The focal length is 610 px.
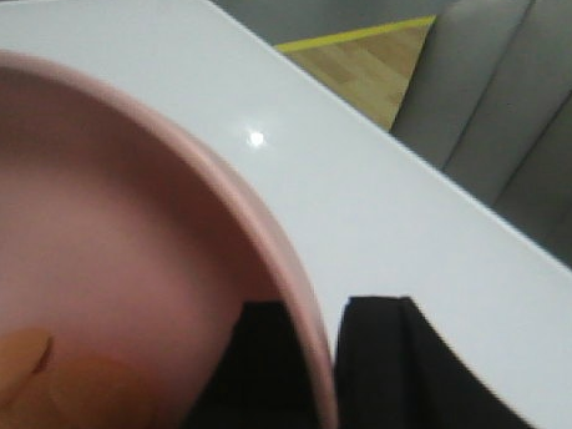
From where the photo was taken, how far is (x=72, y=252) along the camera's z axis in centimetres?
16.2

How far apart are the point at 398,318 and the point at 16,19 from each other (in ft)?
2.158

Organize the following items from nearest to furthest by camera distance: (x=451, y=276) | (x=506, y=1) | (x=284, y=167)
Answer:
(x=451, y=276) → (x=284, y=167) → (x=506, y=1)

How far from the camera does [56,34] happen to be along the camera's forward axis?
652 millimetres

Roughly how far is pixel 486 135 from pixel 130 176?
0.974m

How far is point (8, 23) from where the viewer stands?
642 millimetres

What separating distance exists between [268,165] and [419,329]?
48.0cm

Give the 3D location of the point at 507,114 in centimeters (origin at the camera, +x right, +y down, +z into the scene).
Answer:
(37.4, -16.9, 100.5)

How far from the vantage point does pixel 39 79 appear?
124mm

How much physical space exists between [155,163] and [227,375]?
0.057m

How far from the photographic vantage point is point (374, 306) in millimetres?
118

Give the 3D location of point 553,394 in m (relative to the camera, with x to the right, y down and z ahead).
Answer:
(0.200, 0.134, 0.456)

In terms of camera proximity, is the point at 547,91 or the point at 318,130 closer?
the point at 318,130

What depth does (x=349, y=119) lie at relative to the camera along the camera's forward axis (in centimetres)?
67.5

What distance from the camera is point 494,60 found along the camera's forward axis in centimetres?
97.3

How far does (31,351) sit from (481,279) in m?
0.436

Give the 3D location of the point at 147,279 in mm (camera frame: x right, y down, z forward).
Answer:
(-35, 17, 160)

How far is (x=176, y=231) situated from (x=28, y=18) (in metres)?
0.605

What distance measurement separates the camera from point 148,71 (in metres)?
0.645

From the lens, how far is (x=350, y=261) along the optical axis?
1.668ft

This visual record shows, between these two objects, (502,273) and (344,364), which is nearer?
(344,364)

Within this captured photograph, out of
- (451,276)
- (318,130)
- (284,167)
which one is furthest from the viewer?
(318,130)

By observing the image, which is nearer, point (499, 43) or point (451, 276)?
point (451, 276)
